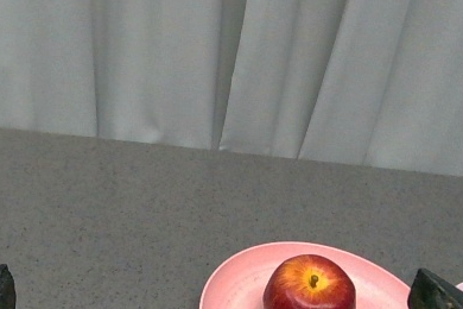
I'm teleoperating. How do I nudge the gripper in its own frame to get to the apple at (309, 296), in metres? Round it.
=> 0.11 m right; 0.21 m down; 0.22 m forward
